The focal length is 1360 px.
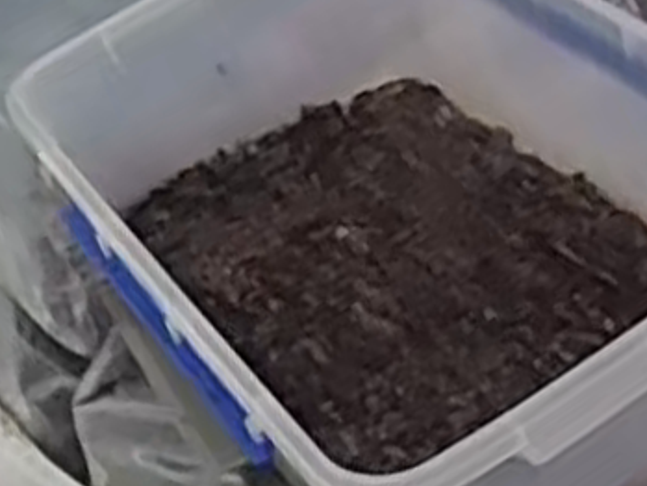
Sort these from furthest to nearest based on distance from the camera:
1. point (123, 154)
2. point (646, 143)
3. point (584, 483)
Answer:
point (123, 154), point (646, 143), point (584, 483)

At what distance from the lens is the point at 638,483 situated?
64.1 centimetres

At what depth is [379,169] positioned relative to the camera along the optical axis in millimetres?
852

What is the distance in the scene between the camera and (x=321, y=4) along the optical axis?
910mm

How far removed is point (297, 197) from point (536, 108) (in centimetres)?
16.3

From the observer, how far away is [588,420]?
0.568 metres

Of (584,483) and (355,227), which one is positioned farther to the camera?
(355,227)

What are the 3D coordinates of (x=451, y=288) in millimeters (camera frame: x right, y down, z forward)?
(71, 25, 753)

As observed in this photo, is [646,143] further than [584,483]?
Yes

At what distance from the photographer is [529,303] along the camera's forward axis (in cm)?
73.8

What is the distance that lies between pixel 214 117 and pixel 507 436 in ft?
1.390

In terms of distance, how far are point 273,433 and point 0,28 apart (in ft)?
1.633

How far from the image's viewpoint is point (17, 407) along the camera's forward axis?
3.534 ft

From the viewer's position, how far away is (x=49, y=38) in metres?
0.954

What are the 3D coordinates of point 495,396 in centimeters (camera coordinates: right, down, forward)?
(8.8, 7.7, 68.8)

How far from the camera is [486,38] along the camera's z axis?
0.860m

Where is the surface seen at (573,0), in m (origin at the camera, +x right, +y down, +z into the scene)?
(0.140, -0.135, 0.750)

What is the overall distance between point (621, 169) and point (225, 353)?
316mm

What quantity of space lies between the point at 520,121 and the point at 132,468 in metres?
0.333

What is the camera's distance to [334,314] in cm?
75.1

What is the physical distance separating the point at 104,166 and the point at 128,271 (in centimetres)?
20.3

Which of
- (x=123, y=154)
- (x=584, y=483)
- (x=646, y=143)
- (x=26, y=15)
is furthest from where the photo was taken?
(x=26, y=15)
